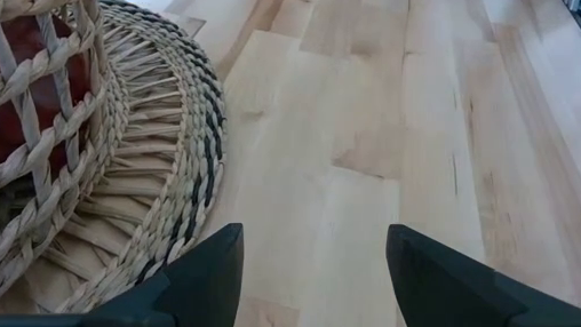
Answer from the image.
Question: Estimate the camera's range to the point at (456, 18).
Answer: Approx. 0.413 meters

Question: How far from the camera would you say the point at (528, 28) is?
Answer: Approx. 0.415 meters

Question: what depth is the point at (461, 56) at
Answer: Approx. 0.355 meters

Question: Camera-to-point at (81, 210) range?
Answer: Approx. 0.194 meters

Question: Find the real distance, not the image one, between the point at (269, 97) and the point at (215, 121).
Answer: Approx. 0.053 meters

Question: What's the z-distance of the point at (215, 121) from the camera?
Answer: Approx. 0.244 meters

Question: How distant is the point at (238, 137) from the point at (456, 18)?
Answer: Approx. 0.308 meters

